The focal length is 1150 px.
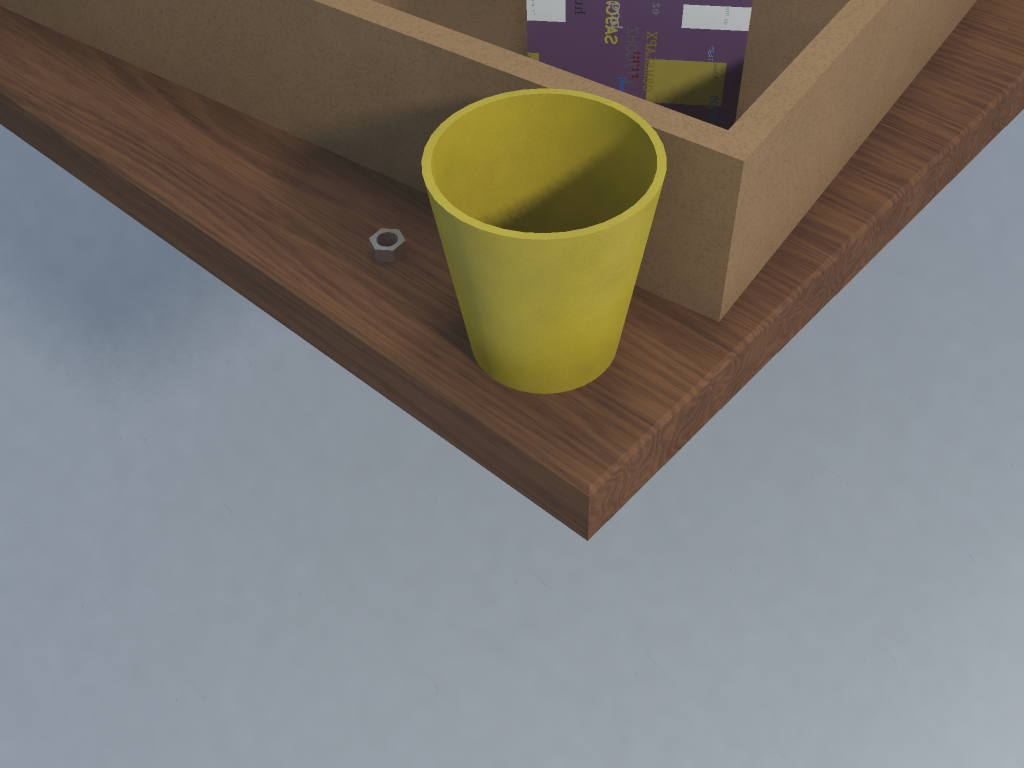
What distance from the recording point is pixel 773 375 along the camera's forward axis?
1.377 metres

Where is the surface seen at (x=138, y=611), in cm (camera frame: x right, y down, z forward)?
(-38.3, 23.3, 118.1)

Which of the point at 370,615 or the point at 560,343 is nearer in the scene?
the point at 560,343

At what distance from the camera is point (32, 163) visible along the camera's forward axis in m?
1.689

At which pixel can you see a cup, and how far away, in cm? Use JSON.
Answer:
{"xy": [544, 183], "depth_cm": 41.6}

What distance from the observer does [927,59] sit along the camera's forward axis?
54.5 cm

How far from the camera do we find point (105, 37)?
56.1cm

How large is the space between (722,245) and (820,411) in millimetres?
974

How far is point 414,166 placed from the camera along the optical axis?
1.587ft

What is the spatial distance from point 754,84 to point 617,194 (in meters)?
0.167

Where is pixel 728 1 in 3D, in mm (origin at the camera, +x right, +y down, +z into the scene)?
(82, -145, 438)

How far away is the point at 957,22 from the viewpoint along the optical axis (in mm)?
566

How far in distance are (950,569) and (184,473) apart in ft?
2.741

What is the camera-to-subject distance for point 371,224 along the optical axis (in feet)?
1.568

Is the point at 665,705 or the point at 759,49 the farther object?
the point at 665,705

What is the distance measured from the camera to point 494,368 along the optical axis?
41.1 cm

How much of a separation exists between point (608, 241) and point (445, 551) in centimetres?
90.2

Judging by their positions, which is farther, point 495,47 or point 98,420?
point 98,420
